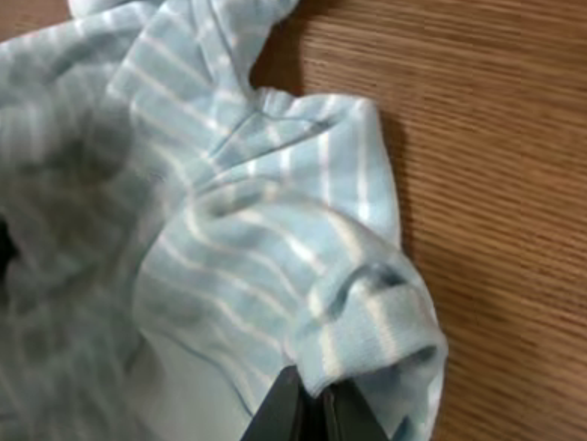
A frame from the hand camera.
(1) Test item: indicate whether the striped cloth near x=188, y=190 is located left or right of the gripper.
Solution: Left
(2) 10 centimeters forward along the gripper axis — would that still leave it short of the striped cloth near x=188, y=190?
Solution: No
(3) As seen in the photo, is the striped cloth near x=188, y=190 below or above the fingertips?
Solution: Above
